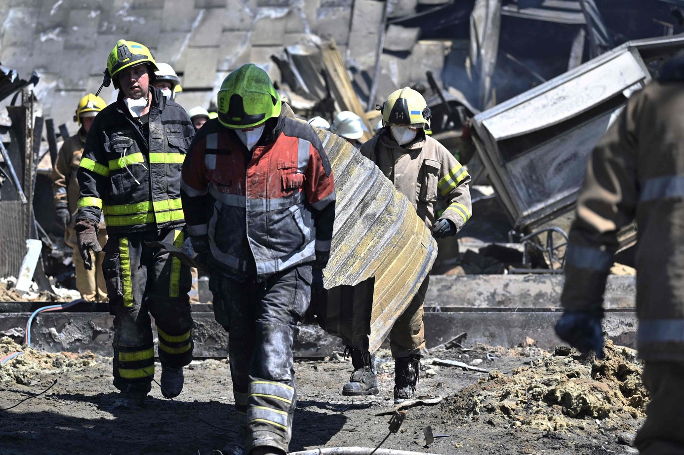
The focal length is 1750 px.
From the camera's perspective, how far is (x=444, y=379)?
12.9 m

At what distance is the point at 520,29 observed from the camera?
33.8 m

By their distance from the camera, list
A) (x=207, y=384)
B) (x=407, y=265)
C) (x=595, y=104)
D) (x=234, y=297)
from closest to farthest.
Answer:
(x=234, y=297) < (x=407, y=265) < (x=207, y=384) < (x=595, y=104)

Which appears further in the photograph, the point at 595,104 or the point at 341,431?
the point at 595,104

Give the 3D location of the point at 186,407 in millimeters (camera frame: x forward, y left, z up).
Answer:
(10882, 965, -1123)

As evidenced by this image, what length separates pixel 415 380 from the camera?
11.4 m

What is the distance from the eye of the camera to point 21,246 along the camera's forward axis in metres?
19.4

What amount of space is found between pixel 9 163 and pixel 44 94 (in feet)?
49.5

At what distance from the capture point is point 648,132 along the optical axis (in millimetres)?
5239

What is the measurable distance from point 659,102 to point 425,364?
28.5 ft

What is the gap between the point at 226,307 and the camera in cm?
837

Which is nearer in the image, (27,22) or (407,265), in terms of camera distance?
(407,265)

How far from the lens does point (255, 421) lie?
759 cm

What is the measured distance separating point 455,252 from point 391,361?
258 inches

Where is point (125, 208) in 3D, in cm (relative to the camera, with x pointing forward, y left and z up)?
(1065, 132, 12)

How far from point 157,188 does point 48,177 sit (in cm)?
1616

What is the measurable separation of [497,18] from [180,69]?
633cm

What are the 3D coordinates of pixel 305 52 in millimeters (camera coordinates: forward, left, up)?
(28954, 605, 2897)

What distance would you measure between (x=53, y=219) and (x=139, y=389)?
15.6m

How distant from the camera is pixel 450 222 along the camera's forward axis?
1137 cm

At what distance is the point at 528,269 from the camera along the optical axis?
19.0 metres

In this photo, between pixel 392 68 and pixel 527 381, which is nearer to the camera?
pixel 527 381

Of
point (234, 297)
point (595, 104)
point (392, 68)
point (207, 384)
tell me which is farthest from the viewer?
point (392, 68)
